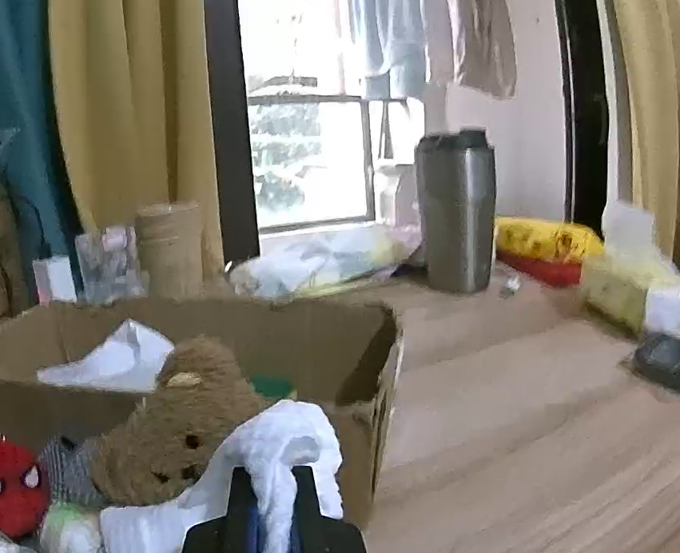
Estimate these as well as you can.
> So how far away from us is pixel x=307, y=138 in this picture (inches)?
92.0 in
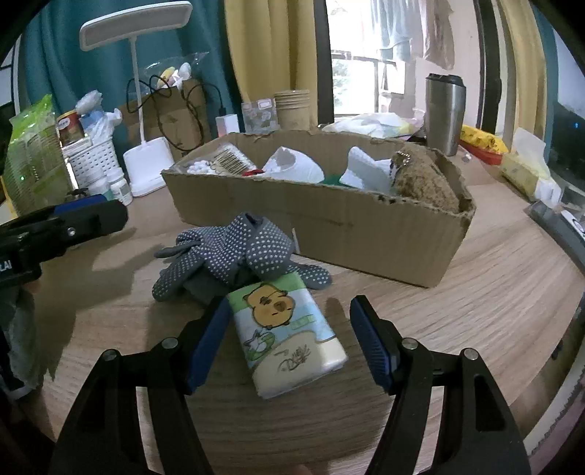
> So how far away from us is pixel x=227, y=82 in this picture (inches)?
15.9 in
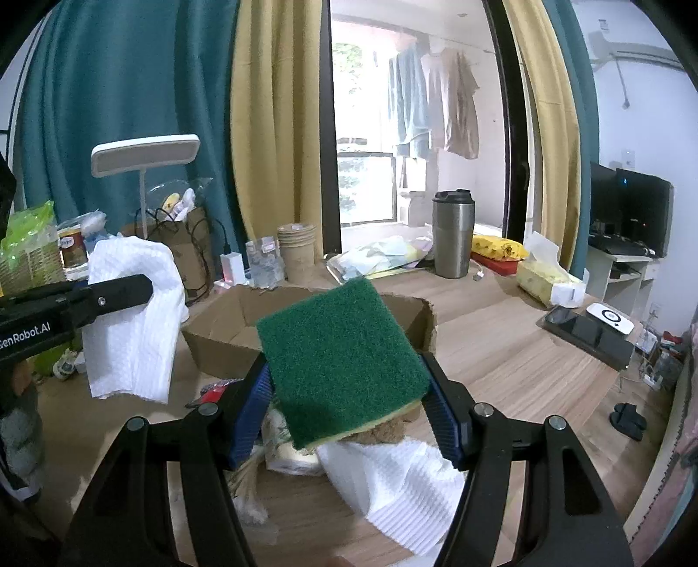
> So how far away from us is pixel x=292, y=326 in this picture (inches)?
4.6 in
